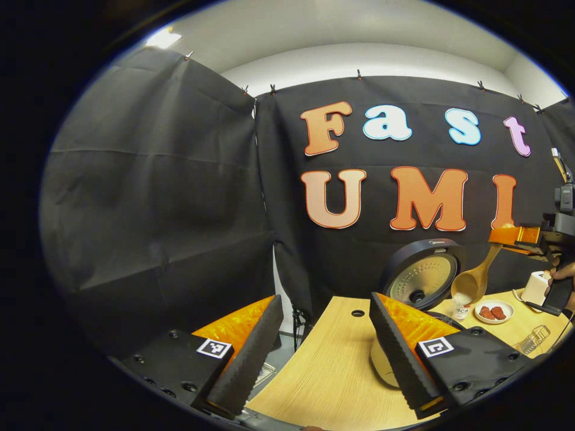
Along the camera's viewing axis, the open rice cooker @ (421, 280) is 333 mm out.
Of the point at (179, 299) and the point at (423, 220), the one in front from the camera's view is the point at (179, 299).
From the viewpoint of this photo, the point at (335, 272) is 903 mm away.
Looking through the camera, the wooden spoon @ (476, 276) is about 198 mm away.
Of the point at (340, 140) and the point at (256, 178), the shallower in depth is the point at (340, 140).
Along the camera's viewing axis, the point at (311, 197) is 903 mm out.
